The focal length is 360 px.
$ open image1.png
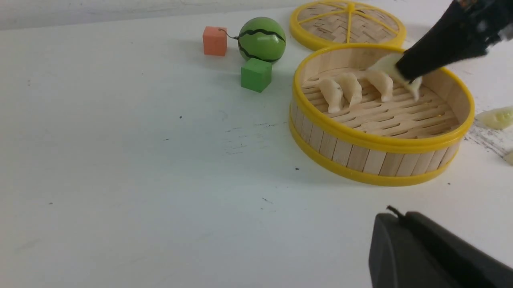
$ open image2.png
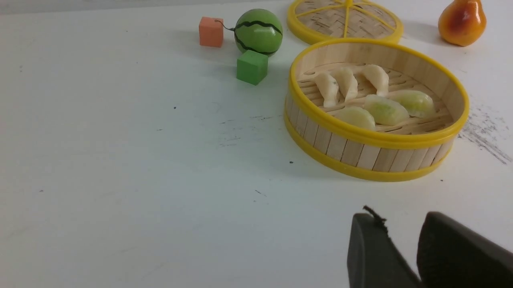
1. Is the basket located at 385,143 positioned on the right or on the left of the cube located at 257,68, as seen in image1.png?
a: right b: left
a
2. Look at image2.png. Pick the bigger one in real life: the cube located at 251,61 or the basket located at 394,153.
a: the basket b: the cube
a
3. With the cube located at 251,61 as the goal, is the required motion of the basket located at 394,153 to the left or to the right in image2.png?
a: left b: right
a
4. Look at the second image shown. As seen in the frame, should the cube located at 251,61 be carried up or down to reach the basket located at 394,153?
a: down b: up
a
